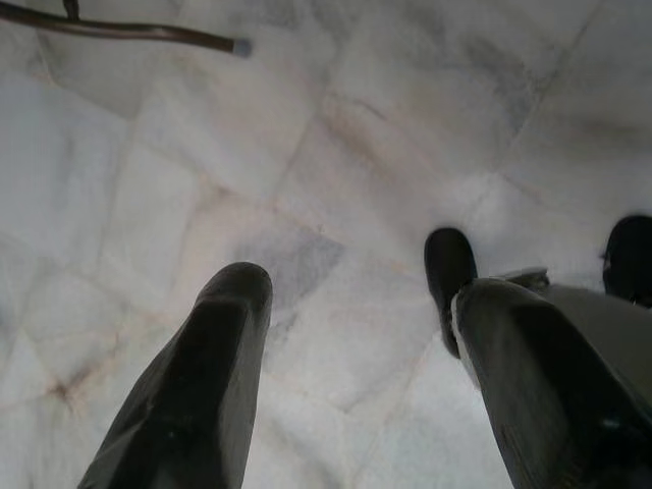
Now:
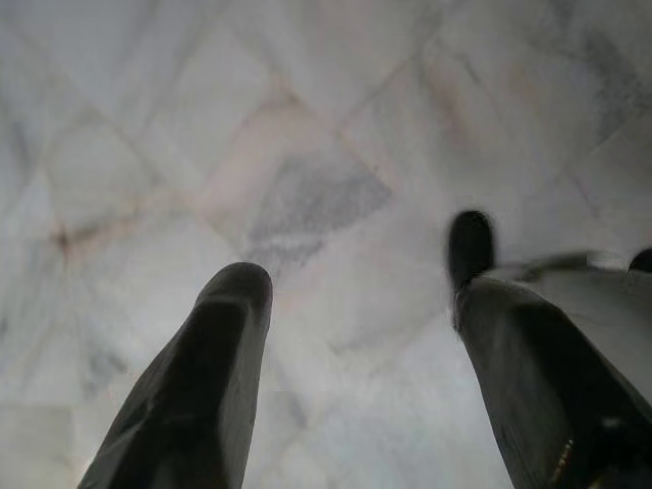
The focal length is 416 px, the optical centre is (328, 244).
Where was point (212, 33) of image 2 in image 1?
[130, 156]
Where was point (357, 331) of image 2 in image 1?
[357, 385]
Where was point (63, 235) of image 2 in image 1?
[60, 385]
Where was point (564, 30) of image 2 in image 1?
[443, 44]
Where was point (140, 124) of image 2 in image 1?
[94, 260]
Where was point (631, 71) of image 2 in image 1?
[517, 61]
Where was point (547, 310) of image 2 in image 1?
on the gripper
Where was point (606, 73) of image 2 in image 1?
[496, 70]
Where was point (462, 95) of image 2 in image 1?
[373, 135]
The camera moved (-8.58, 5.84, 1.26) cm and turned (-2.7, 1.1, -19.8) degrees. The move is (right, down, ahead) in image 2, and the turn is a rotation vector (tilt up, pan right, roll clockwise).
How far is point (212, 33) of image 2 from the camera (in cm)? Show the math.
Same point in image 1: (130, 156)
Lens distortion: small
Corrected for the turn = (130, 156) rotated by (2.7, -1.1, 19.8) degrees = (163, 70)
Disparity in x = 163 - 212 = -49 px
Pixels from centre = 163 - 328 = -165 px
Depth = (focal length * move right - pixels from centre * move ahead) / disparity = (416 * (-8.58) - (-165) * 1.26) / (-49) = (-3569.28 - (-207.9)) / (-49) = -3361.38 / (-49) = 68.6 cm
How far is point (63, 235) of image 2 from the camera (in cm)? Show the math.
Same point in image 1: (60, 385)
Lens distortion: small
Corrected for the turn = (60, 385) rotated by (2.7, -1.1, 19.8) degrees = (22, 265)
Disparity in x = 22 - 63 = -41 px
Pixels from centre = 22 - 328 = -306 px
Depth = (focal length * move right - pixels from centre * move ahead) / disparity = (416 * (-8.58) - (-306) * 1.26) / (-41) = (-3569.28 - (-385.56)) / (-41) = -3183.72 / (-41) = 77.7 cm
